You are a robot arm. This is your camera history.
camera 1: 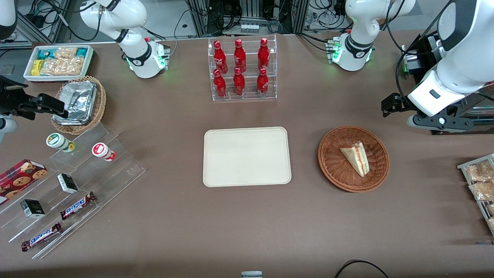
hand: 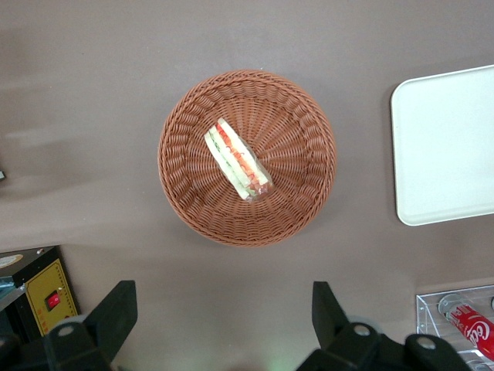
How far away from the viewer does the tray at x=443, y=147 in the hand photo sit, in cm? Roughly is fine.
Its depth is about 54 centimetres.
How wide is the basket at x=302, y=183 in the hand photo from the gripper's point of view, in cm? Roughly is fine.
I'd put it at 29 centimetres.
